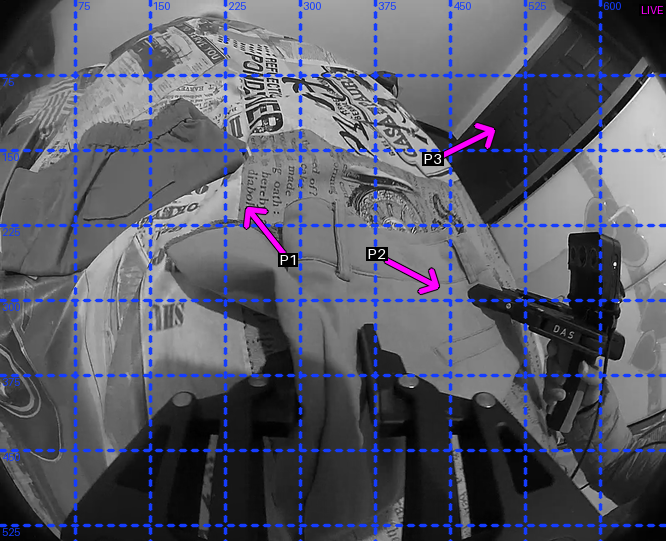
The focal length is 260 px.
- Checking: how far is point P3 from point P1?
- 228.2 cm
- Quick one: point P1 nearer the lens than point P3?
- yes
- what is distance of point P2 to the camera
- 19.0 cm
